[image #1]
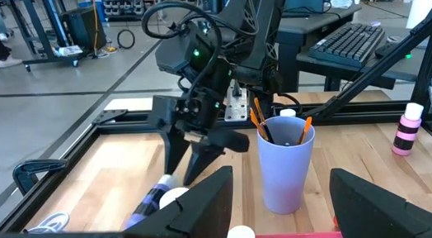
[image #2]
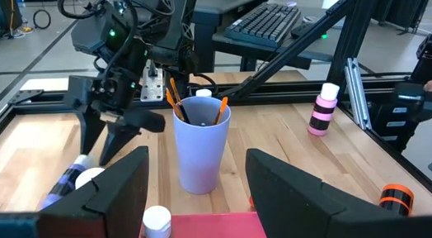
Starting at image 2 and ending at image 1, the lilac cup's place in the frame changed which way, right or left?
right
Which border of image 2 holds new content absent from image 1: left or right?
right
